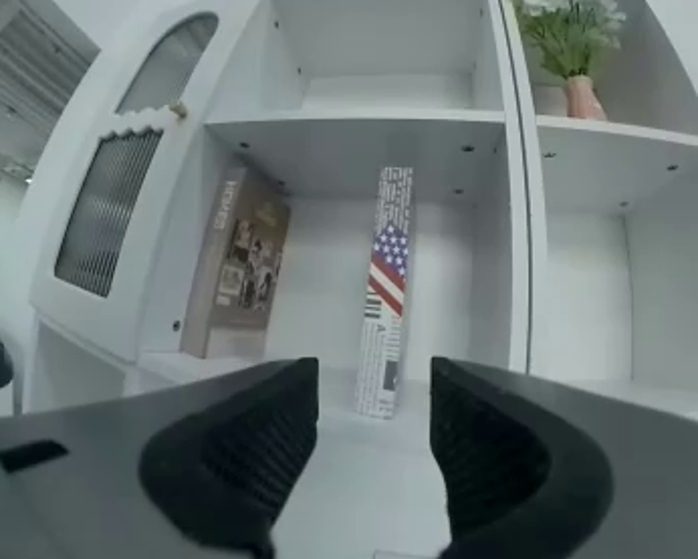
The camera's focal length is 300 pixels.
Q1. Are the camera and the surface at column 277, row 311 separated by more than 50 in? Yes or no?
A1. no

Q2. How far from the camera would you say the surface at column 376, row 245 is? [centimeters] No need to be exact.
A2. 30 cm

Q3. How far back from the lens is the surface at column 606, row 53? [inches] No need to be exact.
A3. 11 in

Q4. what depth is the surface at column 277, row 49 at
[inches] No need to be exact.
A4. 18 in

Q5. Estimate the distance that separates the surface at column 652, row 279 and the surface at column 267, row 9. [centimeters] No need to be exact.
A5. 79 cm

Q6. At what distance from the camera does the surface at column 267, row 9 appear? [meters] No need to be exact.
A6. 0.40 m

